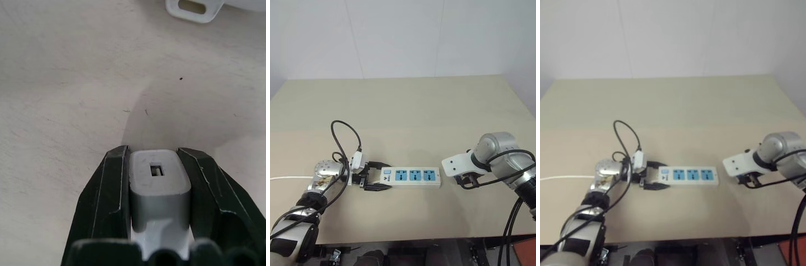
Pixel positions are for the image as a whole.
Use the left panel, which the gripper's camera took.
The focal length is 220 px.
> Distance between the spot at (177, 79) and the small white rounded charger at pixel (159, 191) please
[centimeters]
4.7
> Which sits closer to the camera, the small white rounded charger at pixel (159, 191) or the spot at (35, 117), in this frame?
small white rounded charger at pixel (159, 191)
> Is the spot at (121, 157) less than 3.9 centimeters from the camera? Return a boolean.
False
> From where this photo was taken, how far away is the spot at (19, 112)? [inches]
4.0
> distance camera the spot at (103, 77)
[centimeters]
9.4
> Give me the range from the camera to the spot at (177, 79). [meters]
0.092
